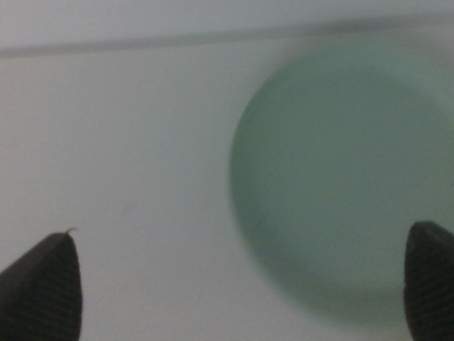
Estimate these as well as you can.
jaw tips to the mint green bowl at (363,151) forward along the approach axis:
24.5 centimeters
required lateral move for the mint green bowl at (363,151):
right
